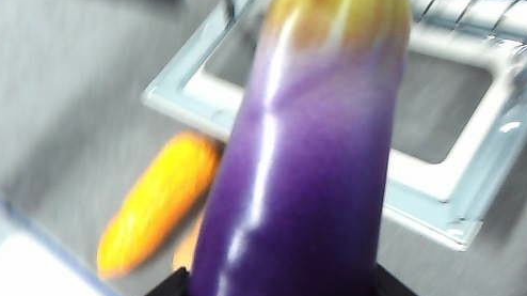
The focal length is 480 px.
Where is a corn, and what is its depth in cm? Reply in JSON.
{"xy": [155, 204], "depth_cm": 38.0}
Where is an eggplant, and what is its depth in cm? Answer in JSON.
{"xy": [293, 220], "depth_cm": 9.1}
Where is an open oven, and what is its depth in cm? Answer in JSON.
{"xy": [480, 29], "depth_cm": 35.0}
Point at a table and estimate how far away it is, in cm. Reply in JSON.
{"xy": [54, 82], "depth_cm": 55.7}
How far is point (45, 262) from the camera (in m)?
0.44
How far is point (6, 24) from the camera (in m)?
0.66
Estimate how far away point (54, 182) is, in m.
0.48
